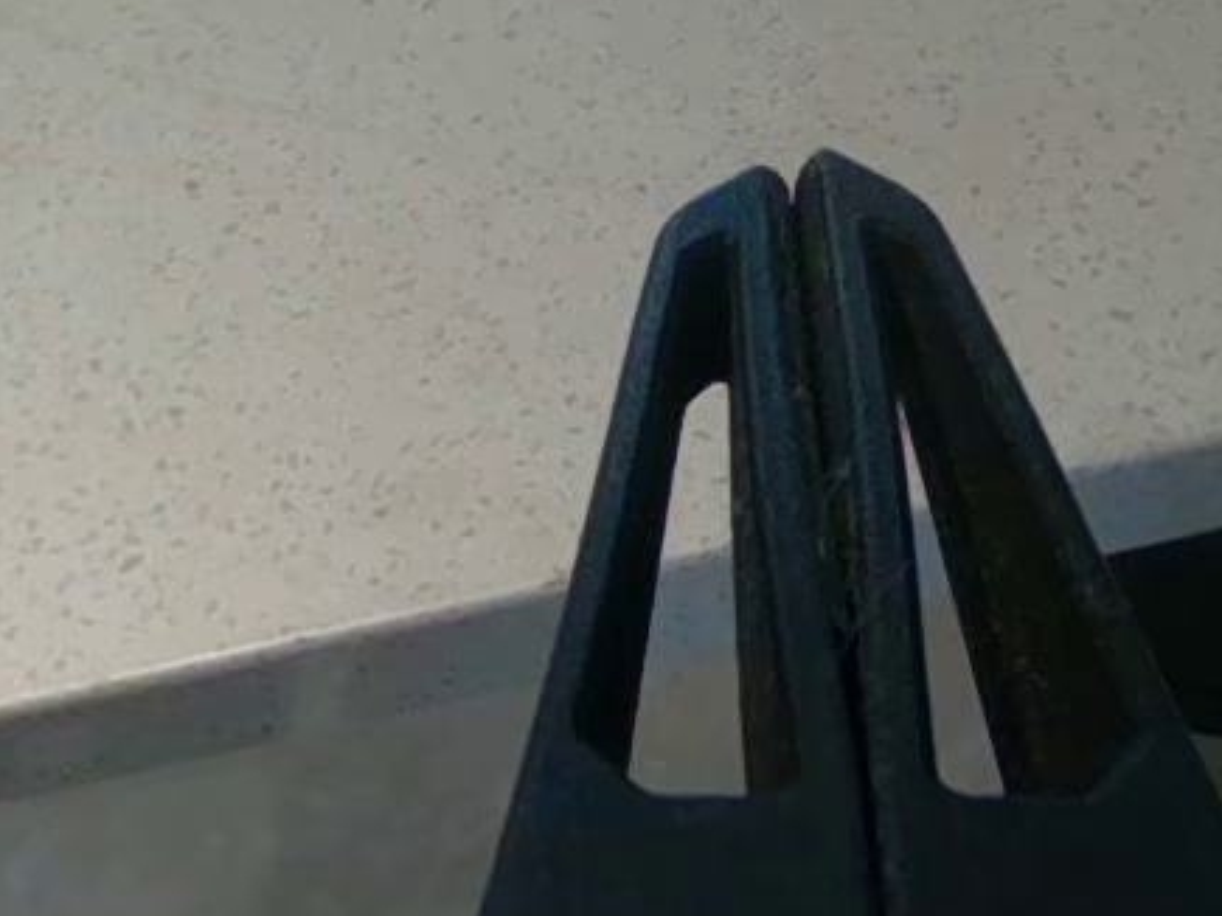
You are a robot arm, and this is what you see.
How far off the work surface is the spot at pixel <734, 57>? 0.0 cm
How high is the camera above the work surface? 30.5 cm
